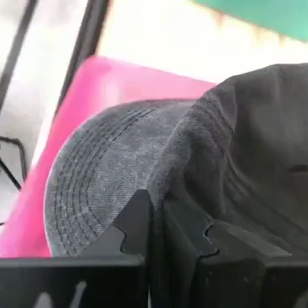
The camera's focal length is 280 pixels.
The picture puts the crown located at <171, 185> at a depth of 10.5 centimeters.
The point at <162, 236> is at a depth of 9.1 centimeters.
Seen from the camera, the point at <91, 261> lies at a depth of 3.5 centimeters.
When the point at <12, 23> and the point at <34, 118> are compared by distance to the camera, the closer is the point at <34, 118>.
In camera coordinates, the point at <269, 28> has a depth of 26.5 centimeters.
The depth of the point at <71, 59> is 29.7 centimeters.
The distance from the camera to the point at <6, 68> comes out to 155.3 centimeters.
